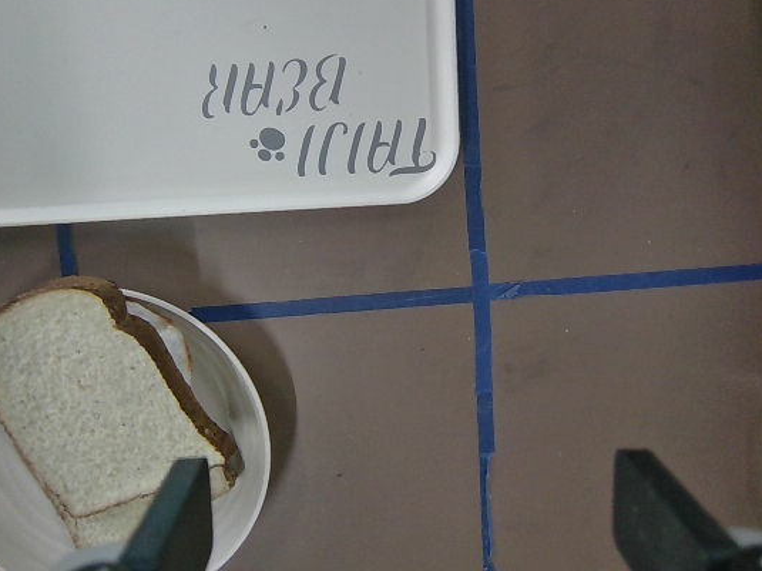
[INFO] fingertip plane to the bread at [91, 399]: 20.6 centimeters
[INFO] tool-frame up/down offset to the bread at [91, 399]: 5.6 centimeters down
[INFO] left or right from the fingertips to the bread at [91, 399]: Left
